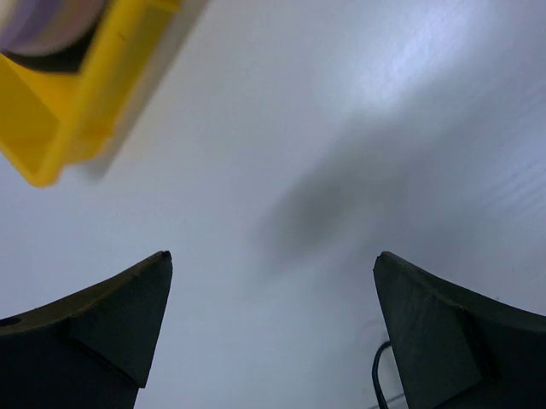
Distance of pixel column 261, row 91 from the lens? 0.238 m.
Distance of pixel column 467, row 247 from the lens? 0.218 m.
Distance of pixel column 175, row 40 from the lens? 0.250 m.
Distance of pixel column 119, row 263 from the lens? 0.359 m.
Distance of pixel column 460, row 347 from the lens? 0.080 m.
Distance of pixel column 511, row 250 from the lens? 0.209 m.
